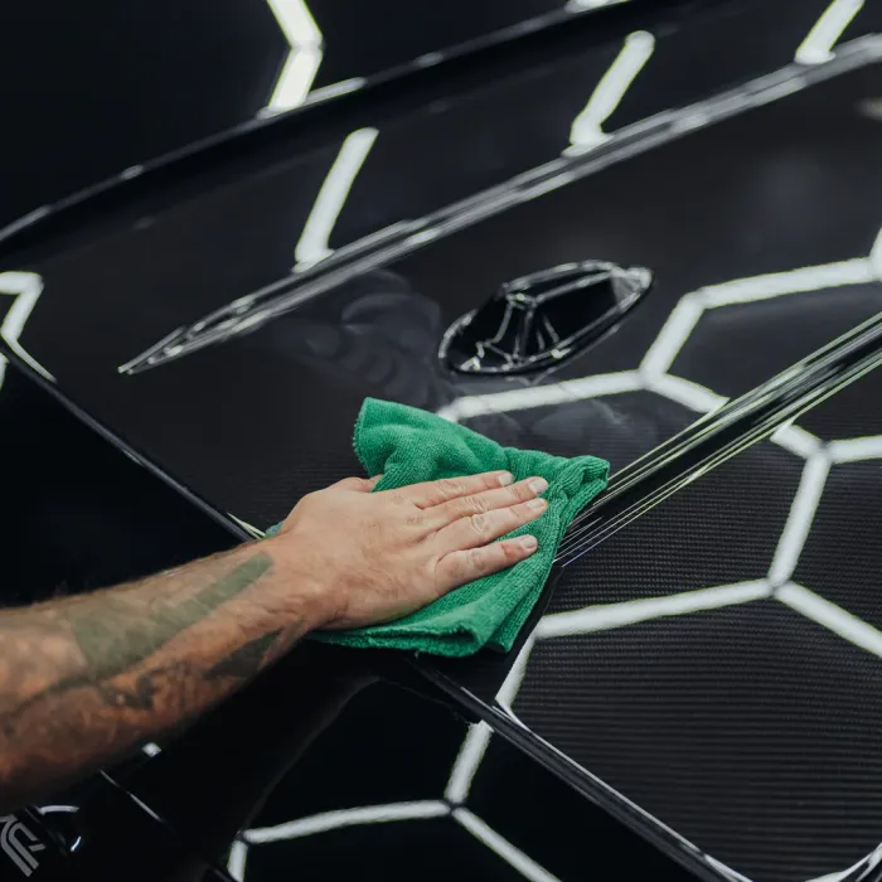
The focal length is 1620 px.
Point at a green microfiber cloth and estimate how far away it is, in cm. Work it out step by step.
Position in the image: (458, 456)
Opposite edges: (455, 423), (480, 648)
Size in the image = √((480 − 455)² + (648 − 423)²) = 226 px
True size ≈ 16.0 cm
Depth = focal length × true size ÷ size in the image = 1620 × 16.0 ÷ 226 = 114.7 cm
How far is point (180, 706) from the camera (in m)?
1.072
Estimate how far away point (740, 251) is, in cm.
134.9
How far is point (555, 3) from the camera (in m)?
1.535
